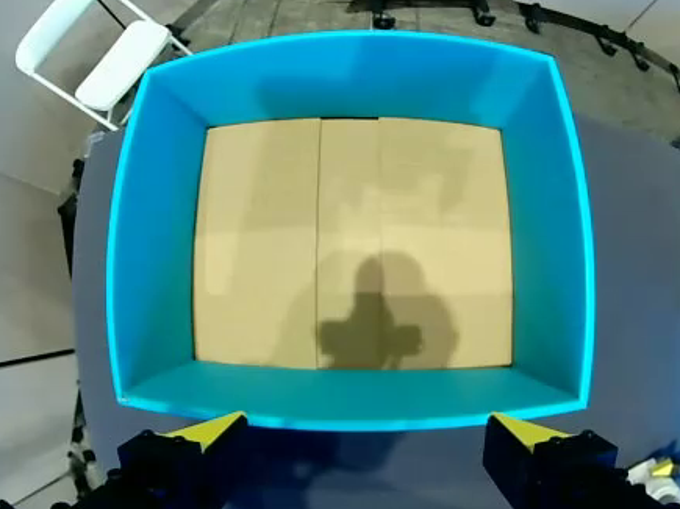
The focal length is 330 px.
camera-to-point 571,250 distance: 0.212 m
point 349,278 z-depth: 0.339 m
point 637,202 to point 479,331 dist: 0.318 m
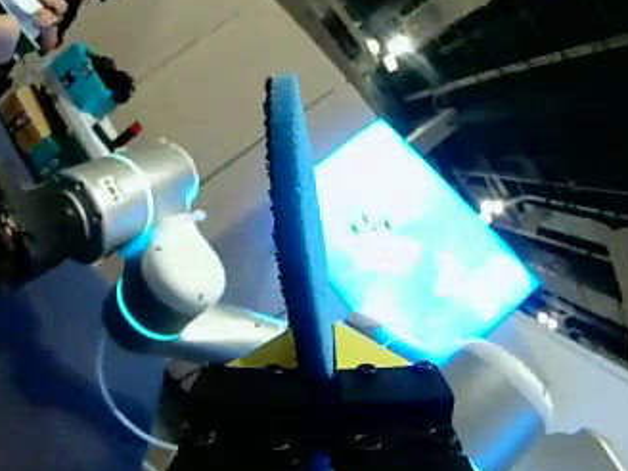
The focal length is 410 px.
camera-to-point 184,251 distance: 0.405 m
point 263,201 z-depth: 2.098 m
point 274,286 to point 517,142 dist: 5.145 m
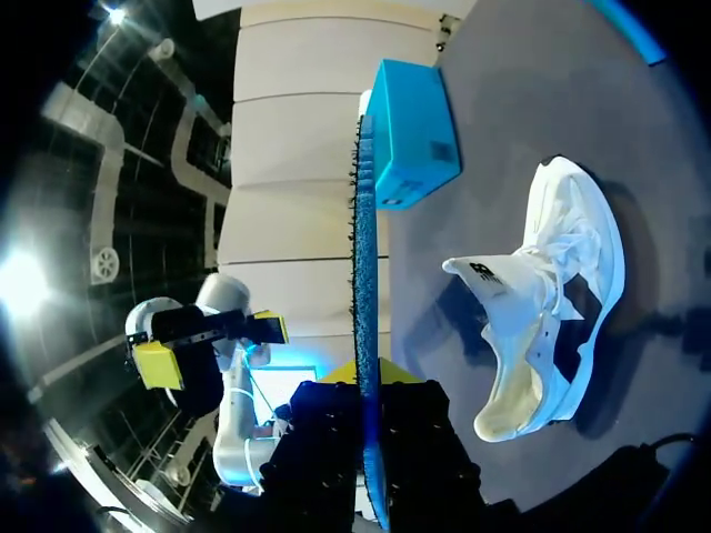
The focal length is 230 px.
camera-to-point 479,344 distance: 0.375 m
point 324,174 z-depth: 1.827 m
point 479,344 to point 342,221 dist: 1.543 m
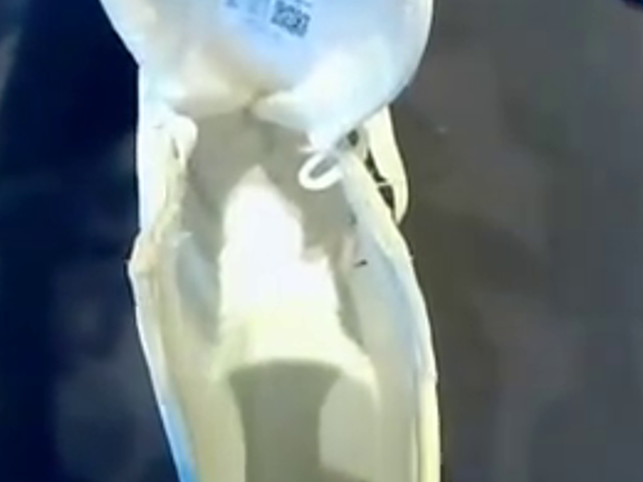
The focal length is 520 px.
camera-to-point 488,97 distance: 0.261 m
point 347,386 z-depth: 0.206 m
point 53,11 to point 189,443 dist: 0.278 m
